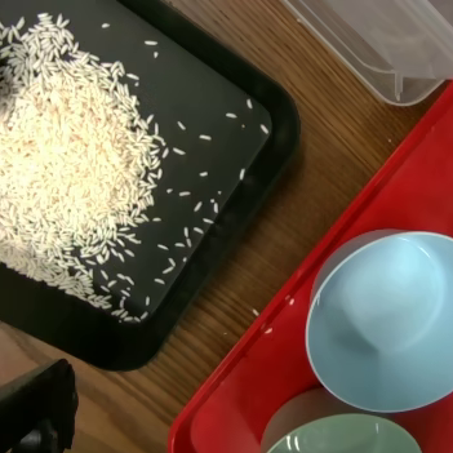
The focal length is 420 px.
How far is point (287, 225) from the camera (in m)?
0.272
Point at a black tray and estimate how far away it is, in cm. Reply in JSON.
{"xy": [199, 81], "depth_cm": 23.9}
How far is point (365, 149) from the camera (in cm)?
26.4
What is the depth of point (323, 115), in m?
0.255
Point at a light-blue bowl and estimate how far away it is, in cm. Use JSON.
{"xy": [403, 316], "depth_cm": 29.7}
